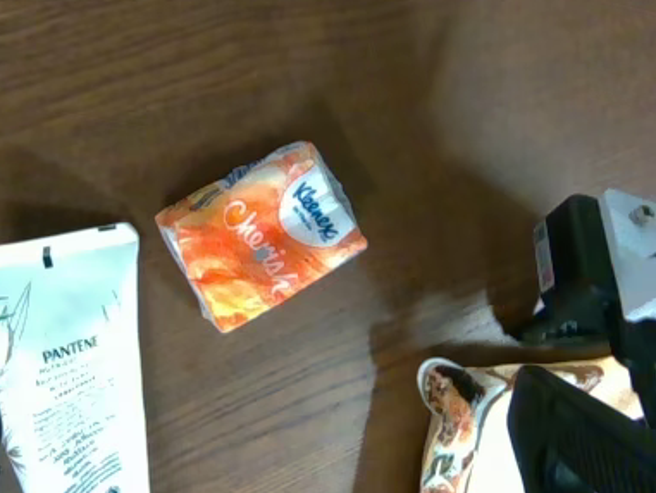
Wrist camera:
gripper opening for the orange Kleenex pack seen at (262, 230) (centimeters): 7.4
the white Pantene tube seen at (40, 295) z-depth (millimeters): 198
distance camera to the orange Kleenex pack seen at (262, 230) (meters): 0.225
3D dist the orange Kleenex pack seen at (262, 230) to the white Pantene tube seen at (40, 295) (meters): 0.086
